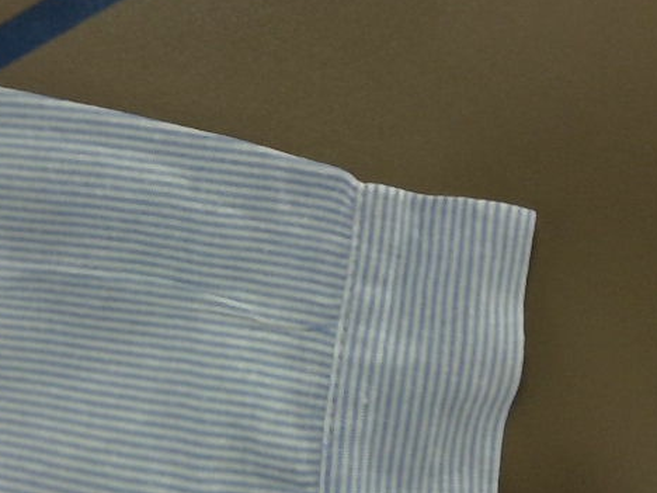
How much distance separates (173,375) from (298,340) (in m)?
0.03

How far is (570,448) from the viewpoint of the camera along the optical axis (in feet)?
0.53

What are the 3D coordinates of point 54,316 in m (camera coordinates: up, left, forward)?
(-0.018, 0.069, 0.162)

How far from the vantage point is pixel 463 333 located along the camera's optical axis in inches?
6.03

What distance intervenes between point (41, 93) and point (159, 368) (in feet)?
0.25

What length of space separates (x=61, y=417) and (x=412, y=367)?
0.284 ft

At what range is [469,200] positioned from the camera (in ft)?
0.51

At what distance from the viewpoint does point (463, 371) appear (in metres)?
0.15

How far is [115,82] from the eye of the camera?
0.529ft

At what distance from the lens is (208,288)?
0.523ft

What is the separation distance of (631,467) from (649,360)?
0.086ft

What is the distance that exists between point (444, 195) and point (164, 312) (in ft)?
0.24

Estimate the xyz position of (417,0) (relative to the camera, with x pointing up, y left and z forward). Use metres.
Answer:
(0.060, -0.022, 0.158)

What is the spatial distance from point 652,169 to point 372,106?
0.07 meters

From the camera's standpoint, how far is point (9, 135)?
160 millimetres

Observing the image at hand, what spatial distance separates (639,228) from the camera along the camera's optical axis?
15.8 centimetres

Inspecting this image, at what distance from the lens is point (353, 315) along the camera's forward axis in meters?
0.15

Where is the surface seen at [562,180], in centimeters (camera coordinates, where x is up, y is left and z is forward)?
(1.6, -5.7, 15.8)
